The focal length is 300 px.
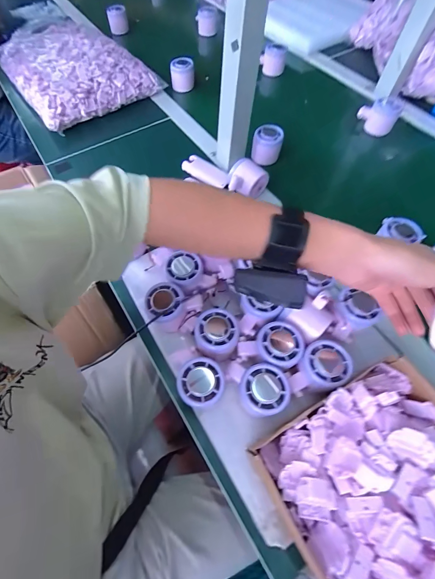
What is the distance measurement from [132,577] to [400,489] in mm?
366

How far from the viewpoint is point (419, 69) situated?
660mm

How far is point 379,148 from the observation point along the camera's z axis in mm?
752

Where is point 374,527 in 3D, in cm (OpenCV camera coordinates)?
(13.6, 21.0, 29.1)

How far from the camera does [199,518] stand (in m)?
0.456

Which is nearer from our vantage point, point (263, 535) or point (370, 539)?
point (370, 539)

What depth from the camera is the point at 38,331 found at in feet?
0.885

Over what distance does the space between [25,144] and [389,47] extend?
1.134 m

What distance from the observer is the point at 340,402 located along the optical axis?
0.347 m

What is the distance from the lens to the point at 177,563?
424 mm

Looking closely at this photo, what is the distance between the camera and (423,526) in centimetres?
28.7

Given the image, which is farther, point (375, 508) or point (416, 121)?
point (416, 121)

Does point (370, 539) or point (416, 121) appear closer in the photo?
point (370, 539)

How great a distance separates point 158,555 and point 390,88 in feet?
3.272

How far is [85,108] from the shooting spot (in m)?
0.651

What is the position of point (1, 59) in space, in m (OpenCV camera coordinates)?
(-0.606, -0.646, 0.779)

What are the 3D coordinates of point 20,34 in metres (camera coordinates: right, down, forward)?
(-0.541, -0.697, 0.761)

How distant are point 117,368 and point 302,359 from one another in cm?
34.2

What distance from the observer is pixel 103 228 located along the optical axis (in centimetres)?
25.0

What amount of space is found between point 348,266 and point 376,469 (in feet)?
0.633

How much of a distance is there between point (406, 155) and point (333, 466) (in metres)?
0.731

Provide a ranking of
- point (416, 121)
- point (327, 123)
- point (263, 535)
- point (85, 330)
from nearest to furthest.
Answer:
1. point (263, 535)
2. point (85, 330)
3. point (416, 121)
4. point (327, 123)

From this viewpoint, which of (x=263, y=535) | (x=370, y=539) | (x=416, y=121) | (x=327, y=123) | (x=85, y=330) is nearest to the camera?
(x=370, y=539)
